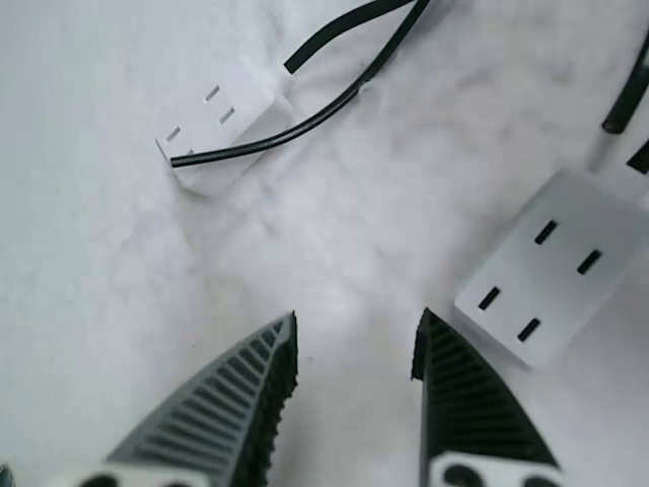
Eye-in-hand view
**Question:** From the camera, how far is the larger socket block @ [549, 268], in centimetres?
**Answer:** 13.0 cm

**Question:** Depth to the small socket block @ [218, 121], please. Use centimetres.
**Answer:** 16.1 cm

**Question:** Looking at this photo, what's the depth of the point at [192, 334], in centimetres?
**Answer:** 17.8 cm

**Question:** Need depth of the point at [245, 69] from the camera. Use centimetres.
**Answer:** 15.9 cm

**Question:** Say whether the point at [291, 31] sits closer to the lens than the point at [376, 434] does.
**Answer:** nope

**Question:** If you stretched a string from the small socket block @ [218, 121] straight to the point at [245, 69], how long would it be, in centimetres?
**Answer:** 2.0 cm

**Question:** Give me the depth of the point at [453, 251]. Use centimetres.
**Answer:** 14.1 cm

